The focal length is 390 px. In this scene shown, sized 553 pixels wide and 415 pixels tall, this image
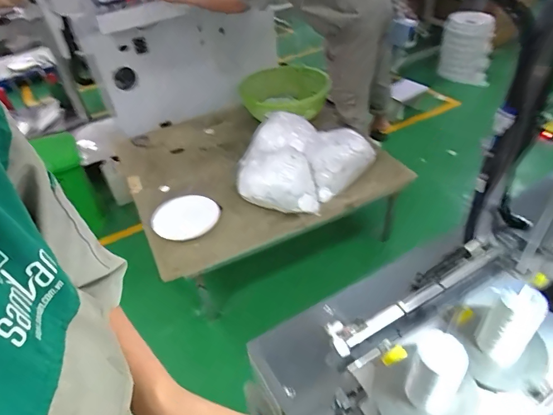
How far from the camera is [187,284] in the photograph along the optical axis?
162.9 cm

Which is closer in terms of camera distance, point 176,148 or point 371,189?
point 371,189

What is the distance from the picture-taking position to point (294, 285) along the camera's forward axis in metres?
1.688

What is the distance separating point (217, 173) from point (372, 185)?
661 mm

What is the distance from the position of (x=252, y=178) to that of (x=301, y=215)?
235mm

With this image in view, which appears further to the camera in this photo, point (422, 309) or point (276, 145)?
point (276, 145)

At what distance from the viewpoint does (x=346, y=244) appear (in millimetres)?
1759

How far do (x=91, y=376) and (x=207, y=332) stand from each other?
1.417 m

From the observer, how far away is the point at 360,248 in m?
1.764

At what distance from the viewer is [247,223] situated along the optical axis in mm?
1504

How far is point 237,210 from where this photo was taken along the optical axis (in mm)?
1564

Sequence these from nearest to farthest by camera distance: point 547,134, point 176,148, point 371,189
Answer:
1. point 547,134
2. point 371,189
3. point 176,148

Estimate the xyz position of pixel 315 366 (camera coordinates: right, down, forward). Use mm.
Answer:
(67, 269, 663)

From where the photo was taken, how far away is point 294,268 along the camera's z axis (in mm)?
1705

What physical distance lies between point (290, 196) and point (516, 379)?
94.6 centimetres

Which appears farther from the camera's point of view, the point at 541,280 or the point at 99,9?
the point at 99,9

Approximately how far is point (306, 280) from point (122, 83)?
4.807 ft

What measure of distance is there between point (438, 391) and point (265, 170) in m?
1.090

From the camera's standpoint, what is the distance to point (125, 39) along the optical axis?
222.4 cm

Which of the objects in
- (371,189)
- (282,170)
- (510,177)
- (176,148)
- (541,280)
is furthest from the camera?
(176,148)

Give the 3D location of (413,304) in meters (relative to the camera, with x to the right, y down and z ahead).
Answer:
(0.220, 0.155, 0.628)

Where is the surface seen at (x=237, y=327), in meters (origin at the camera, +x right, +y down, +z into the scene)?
(-0.161, 0.489, 1.601)

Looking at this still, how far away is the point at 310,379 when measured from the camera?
660 mm
